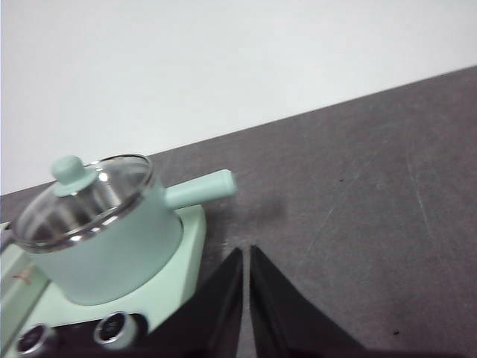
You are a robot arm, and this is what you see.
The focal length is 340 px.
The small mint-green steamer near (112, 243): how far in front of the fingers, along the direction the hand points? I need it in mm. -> 177 mm
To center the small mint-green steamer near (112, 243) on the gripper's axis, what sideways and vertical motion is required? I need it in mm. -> left: 127 mm; down: 105 mm
